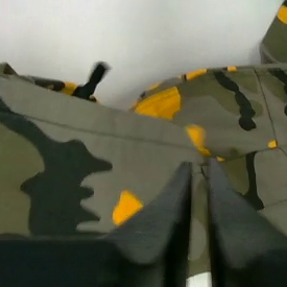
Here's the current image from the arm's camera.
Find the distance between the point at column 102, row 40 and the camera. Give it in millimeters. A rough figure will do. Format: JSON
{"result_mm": 490}

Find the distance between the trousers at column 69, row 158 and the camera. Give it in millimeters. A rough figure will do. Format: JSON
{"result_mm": 364}

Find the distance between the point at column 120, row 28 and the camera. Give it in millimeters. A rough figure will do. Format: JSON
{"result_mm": 497}

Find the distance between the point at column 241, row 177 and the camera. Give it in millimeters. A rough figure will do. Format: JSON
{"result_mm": 480}

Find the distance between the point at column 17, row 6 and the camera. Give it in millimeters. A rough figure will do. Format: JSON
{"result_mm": 477}

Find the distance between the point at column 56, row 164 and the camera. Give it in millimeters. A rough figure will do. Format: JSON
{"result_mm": 360}

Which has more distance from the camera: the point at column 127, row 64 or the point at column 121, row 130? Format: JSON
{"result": "point at column 127, row 64"}

